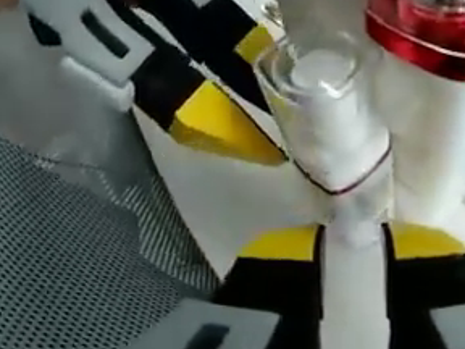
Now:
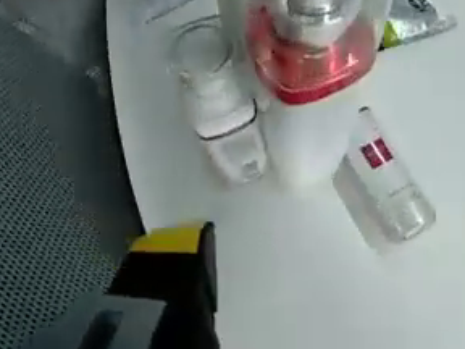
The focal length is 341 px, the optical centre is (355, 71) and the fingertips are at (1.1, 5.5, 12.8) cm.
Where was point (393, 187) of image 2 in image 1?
out of view
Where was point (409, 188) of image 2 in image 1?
out of view
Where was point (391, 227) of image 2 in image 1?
out of view
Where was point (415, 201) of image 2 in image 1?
out of view
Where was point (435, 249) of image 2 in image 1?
out of view
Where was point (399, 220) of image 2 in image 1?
out of view
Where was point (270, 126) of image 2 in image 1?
[418, 143]
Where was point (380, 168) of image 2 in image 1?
out of view
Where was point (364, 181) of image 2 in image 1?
out of view
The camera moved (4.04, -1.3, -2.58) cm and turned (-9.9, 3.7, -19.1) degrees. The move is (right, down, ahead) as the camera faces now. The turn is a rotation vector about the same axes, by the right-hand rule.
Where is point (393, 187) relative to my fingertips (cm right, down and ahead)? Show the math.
In image 1: out of view, so can't triangulate
Depth by eye ≈ 18.3 cm
Right of the camera ≈ 2.1 cm
Down from the camera ≈ 6.5 cm
From the fingertips = (right, down, depth) - fingertips = (2.1, 6.5, 18.3) - (1.1, 5.5, 12.8) = (1.0, 1.0, 5.5) cm
Is that point where the fingertips would close? no
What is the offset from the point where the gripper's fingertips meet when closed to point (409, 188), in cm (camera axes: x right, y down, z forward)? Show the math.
In image 1: out of view, so can't triangulate
Depth by eye ≈ 18.4 cm
Right of the camera ≈ 3.0 cm
Down from the camera ≈ 6.6 cm
From the fingertips = (right, down, depth) - fingertips = (3.0, 6.6, 18.4) - (1.1, 5.5, 12.8) = (1.9, 1.1, 5.6) cm
Is that point where the fingertips would close? no
